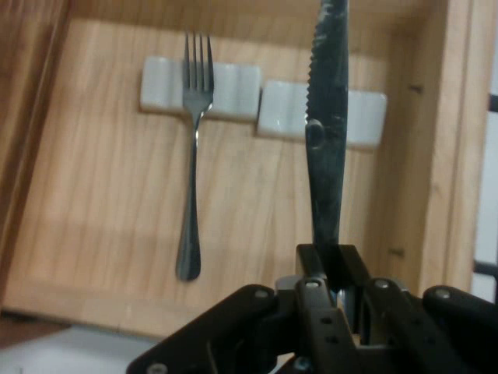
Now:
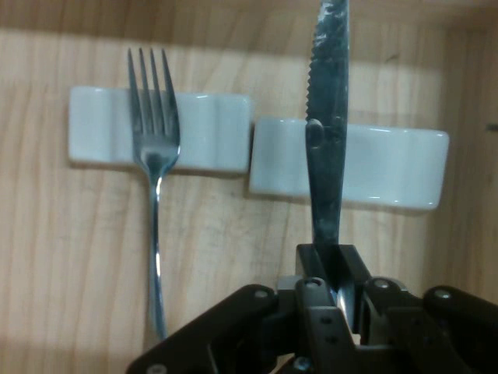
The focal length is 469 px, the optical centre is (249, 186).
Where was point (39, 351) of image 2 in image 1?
[110, 232]
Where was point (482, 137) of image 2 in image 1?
[411, 102]
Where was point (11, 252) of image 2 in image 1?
[95, 166]
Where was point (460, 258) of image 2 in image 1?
[394, 179]
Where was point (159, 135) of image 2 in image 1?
[200, 90]
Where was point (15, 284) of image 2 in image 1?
[97, 188]
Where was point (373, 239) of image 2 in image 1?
hidden
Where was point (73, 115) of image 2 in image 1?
[145, 76]
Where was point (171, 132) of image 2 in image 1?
[208, 88]
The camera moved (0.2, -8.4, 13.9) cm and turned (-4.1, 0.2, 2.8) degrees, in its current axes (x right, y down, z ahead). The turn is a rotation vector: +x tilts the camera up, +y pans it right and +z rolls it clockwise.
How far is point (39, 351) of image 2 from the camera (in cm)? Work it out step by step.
Match in image 1: (110, 232)
Lens distortion: small
Corrected for the turn = (110, 232) rotated by (4.1, -0.2, -2.8) degrees = (110, 205)
Parallax in y = 205 - 351 = -146 px
Pixels from centre = 205 - 186 = 19 px
Depth = (focal length × move down - pixels from centre × move ahead) / parallax = (469 × (-8.4) - 19 × 13.9) / (-146) = (-3939.6 - 264.1) / (-146) = -4203.7 / (-146) = 28.8 cm
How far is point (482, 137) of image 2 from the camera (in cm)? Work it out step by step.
Match in image 1: (411, 102)
Lens distortion: small
Corrected for the turn = (411, 102) rotated by (4.1, -0.2, -2.8) degrees = (407, 59)
Parallax in y = 59 - 137 = -78 px
Pixels from centre = 59 - 186 = -127 px
Depth = (focal length × move down - pixels from centre × move ahead) / parallax = (469 × (-8.4) - (-127) × 13.9) / (-78) = (-3939.6 - (-1765.3)) / (-78) = -2174.3 / (-78) = 27.9 cm
